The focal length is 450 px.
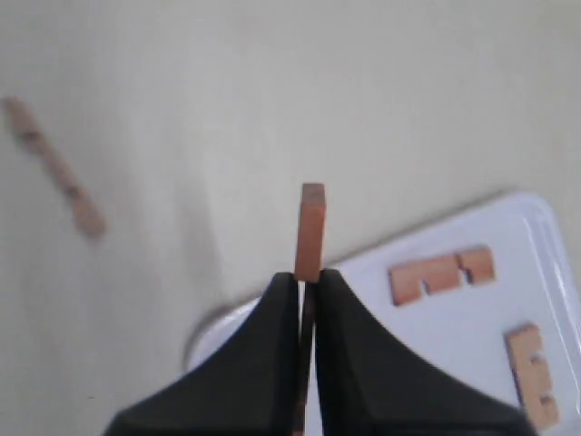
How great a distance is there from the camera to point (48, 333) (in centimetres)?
22.7

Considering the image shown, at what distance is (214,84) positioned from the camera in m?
0.26

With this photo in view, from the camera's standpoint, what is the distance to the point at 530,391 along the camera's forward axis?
317 mm

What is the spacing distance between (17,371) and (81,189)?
9.4 centimetres

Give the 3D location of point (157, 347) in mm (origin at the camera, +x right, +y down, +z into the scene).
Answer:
(-71, 80, 243)

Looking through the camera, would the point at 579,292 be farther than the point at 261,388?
Yes

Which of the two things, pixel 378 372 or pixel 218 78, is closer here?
pixel 378 372

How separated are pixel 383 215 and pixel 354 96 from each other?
7.9cm

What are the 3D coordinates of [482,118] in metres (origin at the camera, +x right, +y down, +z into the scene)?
(0.136, -0.057, 0.318)

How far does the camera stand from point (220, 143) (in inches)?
10.11

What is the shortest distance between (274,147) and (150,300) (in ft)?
0.36

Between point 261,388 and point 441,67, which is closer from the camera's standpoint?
point 261,388

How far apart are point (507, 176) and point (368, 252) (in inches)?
4.88

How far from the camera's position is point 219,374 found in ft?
0.23

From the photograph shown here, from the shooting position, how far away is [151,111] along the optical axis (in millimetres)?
245

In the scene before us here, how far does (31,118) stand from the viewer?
22.6 cm

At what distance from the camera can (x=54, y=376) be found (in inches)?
8.95

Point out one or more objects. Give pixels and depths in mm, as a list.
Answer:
- held stick [310,228]: 112 mm
- notched stick [442,273]: 299 mm
